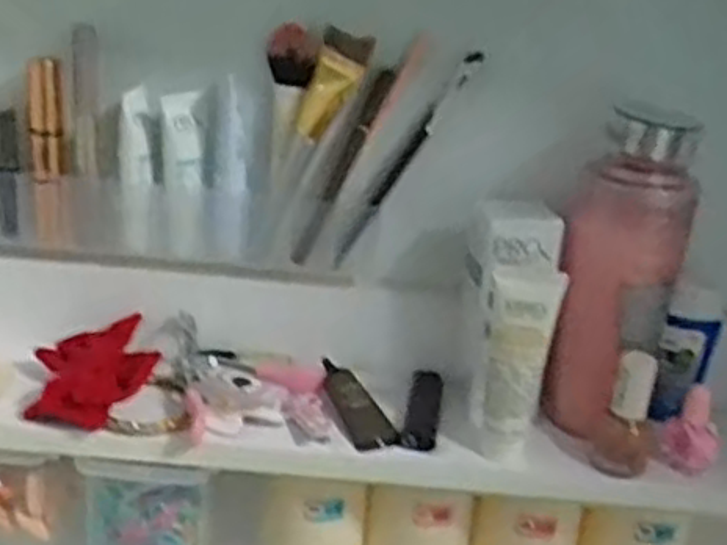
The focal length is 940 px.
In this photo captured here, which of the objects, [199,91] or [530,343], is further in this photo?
[199,91]

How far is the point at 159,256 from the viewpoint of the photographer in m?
0.570

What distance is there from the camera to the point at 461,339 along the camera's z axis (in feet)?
1.895

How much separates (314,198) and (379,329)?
9.7cm

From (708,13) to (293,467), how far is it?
44.8 centimetres

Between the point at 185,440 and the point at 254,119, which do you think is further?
the point at 254,119

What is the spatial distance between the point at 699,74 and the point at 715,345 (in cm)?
25.3

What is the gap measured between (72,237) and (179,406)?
121 millimetres

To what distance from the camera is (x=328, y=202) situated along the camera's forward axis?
567 millimetres

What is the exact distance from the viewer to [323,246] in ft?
1.883

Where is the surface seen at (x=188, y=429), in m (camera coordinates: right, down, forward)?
(-0.095, 0.085, 0.509)

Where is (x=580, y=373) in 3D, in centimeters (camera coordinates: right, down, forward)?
(12.4, 5.8, 54.4)

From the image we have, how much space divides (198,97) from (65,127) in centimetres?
7.9

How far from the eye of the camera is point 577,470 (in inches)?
20.37

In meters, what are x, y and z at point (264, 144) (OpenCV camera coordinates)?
(-0.059, -0.076, 0.563)

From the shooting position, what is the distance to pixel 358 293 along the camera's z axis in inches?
23.56

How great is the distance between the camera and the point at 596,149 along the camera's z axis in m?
0.534

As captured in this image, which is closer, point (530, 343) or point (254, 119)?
point (530, 343)

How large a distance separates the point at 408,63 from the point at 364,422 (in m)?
0.209

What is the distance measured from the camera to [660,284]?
521 mm

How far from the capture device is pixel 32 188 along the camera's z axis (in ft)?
1.820
